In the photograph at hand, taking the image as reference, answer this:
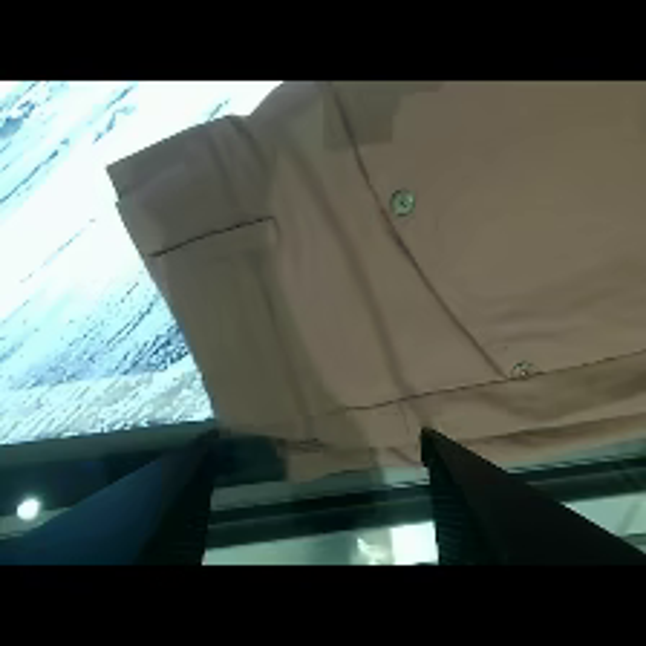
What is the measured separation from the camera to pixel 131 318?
282 mm

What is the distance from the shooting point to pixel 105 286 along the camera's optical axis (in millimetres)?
278

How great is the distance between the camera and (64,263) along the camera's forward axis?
276 mm

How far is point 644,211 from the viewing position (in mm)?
271

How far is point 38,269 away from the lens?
0.907 ft

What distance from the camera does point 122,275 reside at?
0.906ft

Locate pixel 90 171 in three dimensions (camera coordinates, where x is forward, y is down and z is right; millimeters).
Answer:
(264, -62, -80)

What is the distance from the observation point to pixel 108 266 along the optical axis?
0.28 meters

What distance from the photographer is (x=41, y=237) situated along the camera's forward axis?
10.72 inches

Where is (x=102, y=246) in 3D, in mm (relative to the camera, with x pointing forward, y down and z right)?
(273, -35, -78)

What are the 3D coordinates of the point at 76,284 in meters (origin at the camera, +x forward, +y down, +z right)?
(0.278, -0.020, -0.090)

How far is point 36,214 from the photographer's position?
0.27m
